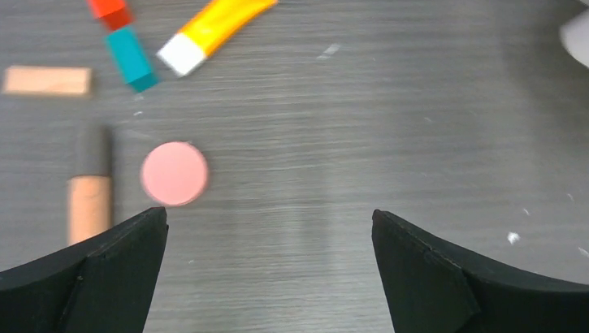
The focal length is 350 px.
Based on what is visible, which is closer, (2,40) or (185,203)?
(185,203)

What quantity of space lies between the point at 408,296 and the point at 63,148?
1.064ft

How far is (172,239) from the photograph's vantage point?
0.30 meters

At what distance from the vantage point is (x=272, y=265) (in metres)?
0.31

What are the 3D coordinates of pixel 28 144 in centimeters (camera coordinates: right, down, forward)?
(-24.6, -2.0, 30.9)

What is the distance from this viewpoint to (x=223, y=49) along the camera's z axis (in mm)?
338

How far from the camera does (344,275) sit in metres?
0.31

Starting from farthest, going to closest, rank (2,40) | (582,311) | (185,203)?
(2,40)
(185,203)
(582,311)

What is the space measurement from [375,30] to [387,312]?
0.868ft

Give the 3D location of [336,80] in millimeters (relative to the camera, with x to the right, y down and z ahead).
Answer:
(40, -81, 340)

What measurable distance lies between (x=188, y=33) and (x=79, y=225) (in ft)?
0.63

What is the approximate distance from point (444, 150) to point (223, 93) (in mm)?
214

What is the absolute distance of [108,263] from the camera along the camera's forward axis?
0.09 metres

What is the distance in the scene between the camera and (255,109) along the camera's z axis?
33.0 centimetres

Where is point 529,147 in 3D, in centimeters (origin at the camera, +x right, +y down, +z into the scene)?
(22.0, -1.8, 34.1)

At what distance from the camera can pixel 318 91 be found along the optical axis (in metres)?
0.34

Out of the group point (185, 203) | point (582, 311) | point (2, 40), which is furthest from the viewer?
point (2, 40)

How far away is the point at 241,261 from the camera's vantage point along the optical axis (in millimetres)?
305

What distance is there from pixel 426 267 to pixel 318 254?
219 millimetres

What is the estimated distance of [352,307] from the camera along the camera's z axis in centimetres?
30.5

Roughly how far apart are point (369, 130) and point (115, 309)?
0.28 metres

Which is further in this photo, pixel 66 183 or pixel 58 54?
pixel 58 54

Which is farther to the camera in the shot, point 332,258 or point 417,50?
point 417,50
